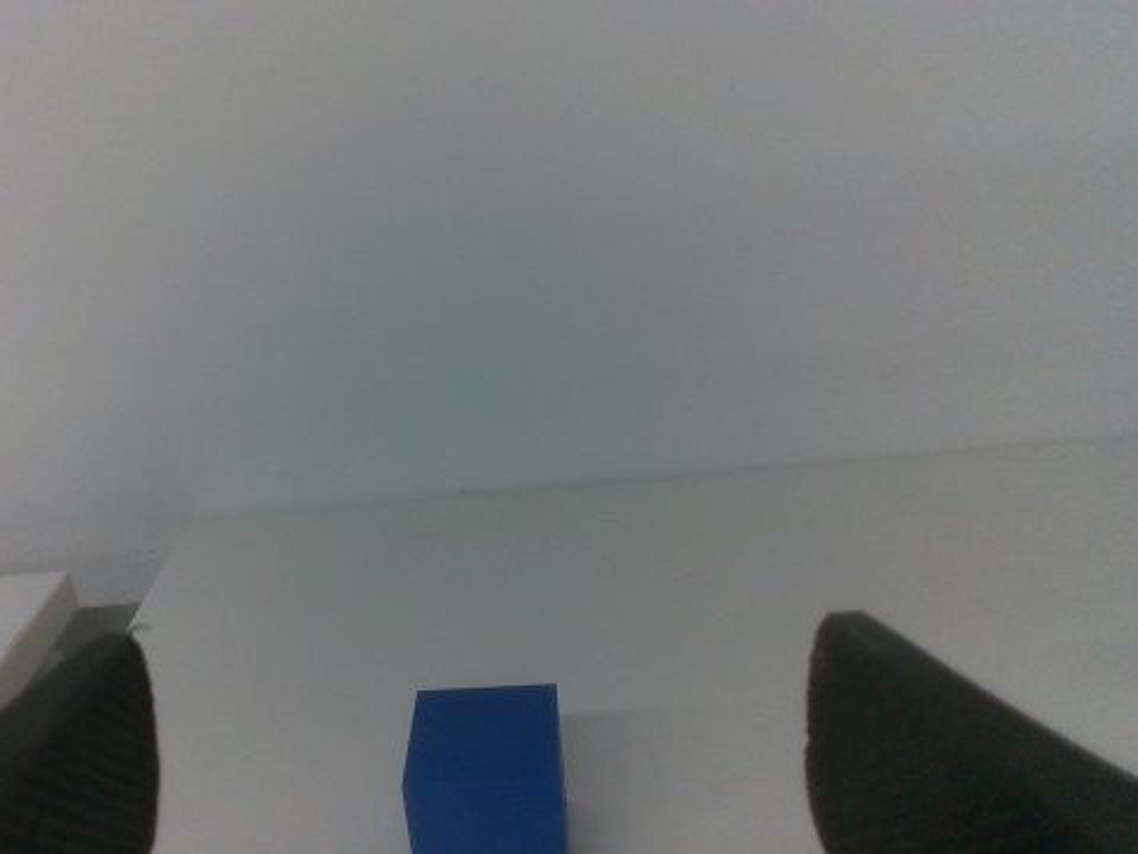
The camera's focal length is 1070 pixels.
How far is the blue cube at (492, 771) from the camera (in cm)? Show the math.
Real span: about 5.0 cm
Endpoints: (403, 775), (561, 768)
Span in the image = sqrt((561 - 403)^2 + (775 - 768)^2) = 158 px
Depth = focal length * real span / span in the image = 1070 * 5.0 / 158 = 33.9 cm
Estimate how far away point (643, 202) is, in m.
0.580
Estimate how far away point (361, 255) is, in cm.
59.6
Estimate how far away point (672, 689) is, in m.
0.451
